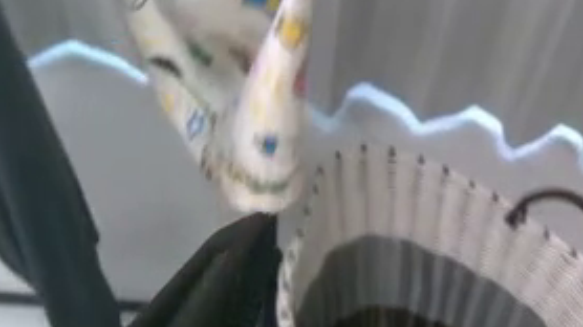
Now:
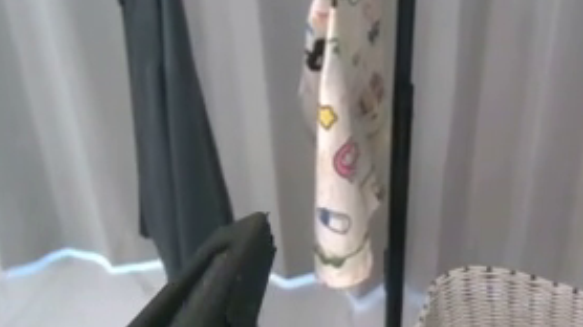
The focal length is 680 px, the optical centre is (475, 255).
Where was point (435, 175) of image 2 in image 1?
out of view
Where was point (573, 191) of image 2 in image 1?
[505, 7]
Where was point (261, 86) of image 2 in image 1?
out of view
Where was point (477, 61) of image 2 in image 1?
out of view
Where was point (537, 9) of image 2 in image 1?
out of view
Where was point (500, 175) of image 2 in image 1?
out of view
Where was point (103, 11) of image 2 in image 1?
out of view
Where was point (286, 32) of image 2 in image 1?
out of view
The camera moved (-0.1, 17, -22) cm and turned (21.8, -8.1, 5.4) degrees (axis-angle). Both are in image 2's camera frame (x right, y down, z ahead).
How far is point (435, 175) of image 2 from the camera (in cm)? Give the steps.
Match in image 1: out of view, so can't triangulate
Depth by eye ≈ 149.3 cm
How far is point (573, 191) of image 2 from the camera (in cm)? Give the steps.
Match in image 1: (505, 7)
Lens distortion: small
Corrected for the turn = (505, 7) rotated by (-21.8, 8.1, -5.4) degrees = (588, 268)
Shift in y = 268 - 191 = 77 px
Pixels from centre = 268 - 255 = 13 px
Depth = (focal length × move down - pixels from centre × move ahead) / shift = (680 × 17 - 13 × (-22)) / 77 = (11560 - (-286)) / 77 = 11846 / 77 = 153.8 cm
